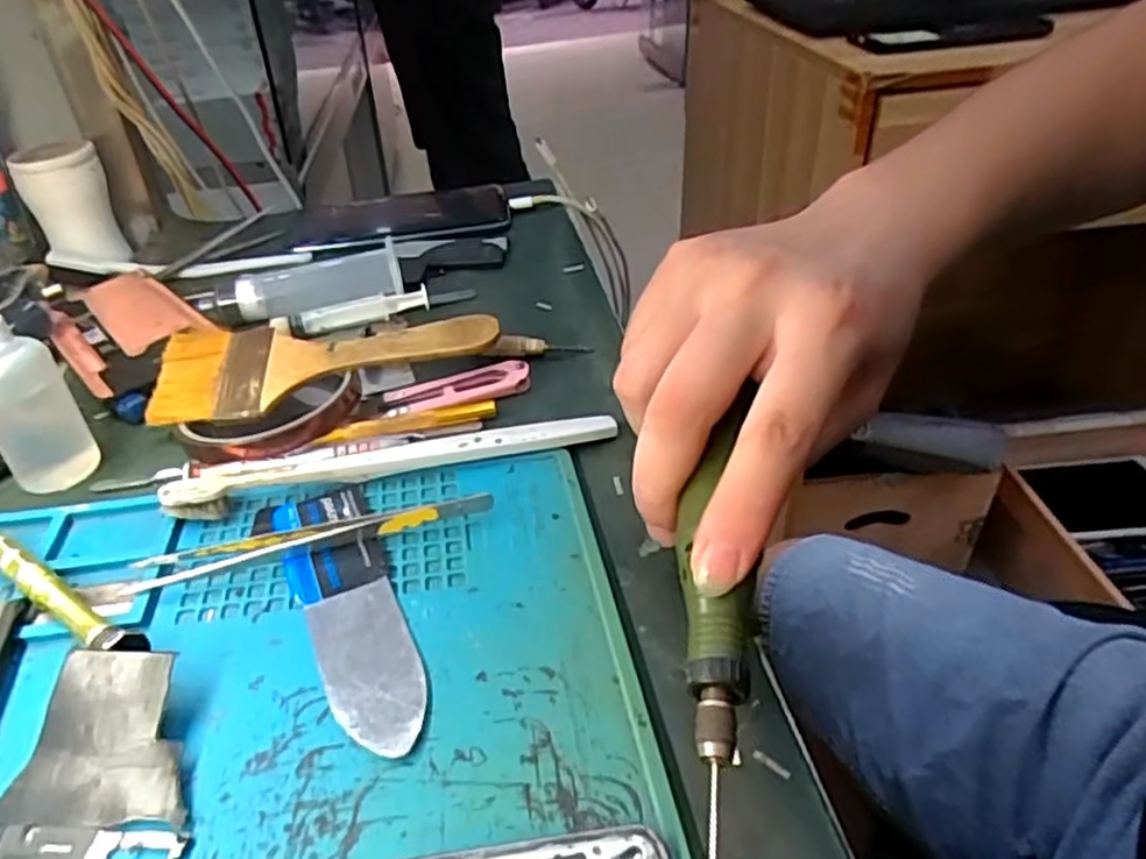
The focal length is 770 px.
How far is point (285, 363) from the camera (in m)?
0.353
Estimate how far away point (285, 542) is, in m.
0.274
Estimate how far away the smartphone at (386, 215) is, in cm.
54.8
